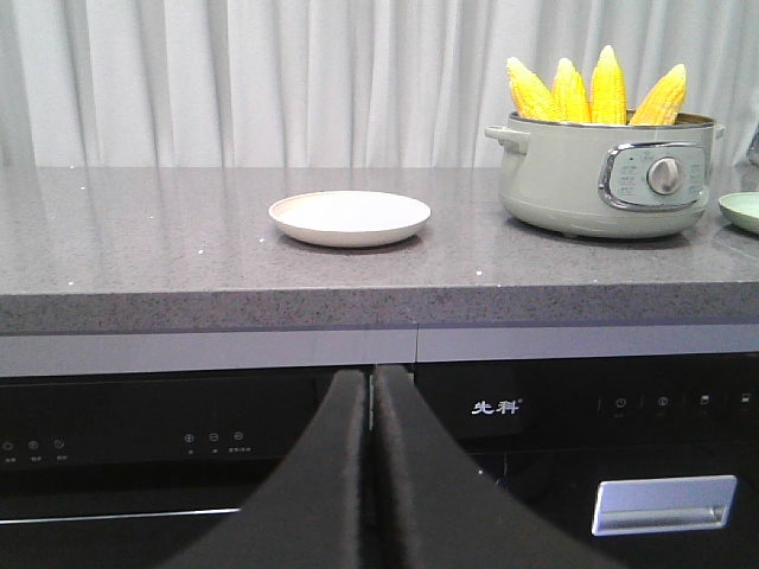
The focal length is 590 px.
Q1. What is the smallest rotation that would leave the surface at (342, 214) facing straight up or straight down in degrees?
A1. 7

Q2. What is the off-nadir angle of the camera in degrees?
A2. 68

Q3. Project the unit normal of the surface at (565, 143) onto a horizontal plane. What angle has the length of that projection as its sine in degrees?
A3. 85

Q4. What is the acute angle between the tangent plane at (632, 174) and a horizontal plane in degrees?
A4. 83

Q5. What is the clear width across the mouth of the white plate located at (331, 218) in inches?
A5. 7

